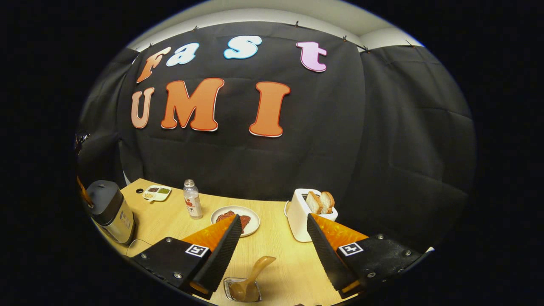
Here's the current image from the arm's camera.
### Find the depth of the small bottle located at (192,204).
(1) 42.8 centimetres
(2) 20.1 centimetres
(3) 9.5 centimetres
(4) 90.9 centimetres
(1) 42.8 centimetres

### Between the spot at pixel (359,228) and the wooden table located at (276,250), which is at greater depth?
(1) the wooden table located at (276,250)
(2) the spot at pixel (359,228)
(2) the spot at pixel (359,228)

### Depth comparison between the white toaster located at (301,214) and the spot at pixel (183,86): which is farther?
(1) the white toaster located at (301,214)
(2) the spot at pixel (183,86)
(2) the spot at pixel (183,86)

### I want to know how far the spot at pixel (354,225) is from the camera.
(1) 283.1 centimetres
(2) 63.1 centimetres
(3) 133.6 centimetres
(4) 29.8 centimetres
(2) 63.1 centimetres

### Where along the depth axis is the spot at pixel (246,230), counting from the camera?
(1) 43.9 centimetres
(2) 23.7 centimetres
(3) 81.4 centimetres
(1) 43.9 centimetres

